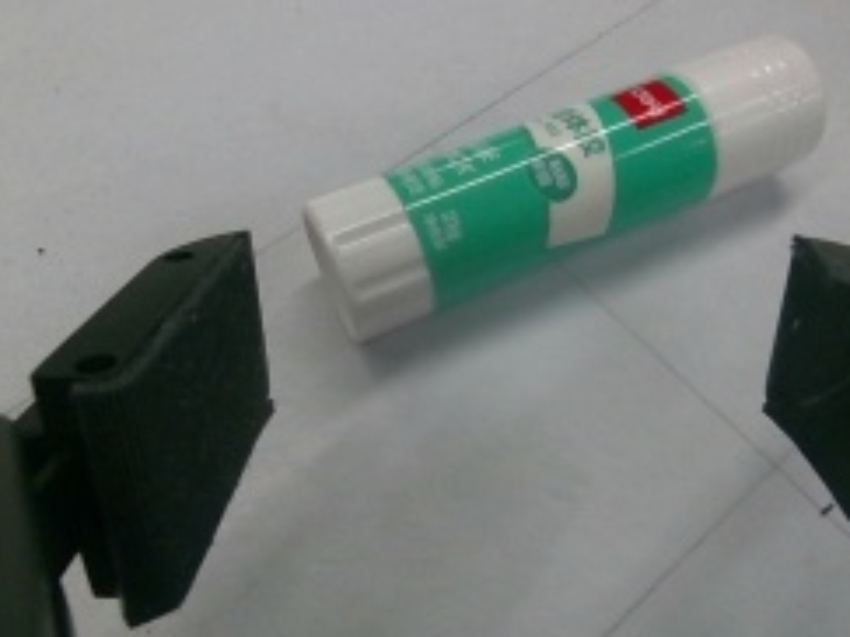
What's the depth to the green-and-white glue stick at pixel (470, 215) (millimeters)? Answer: The camera is 125 mm from the green-and-white glue stick at pixel (470, 215).
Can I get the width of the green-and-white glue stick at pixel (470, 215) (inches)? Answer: The green-and-white glue stick at pixel (470, 215): about 0.9 in.
